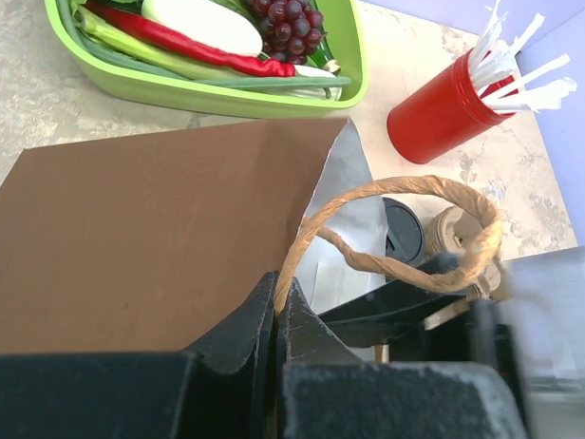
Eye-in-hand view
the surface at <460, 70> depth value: 18.3 in
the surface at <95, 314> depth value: 7.7 in
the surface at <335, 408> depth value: 1.2 in
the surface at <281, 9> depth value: 16.4 in
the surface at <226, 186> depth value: 7.4 in
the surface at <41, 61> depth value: 15.3 in
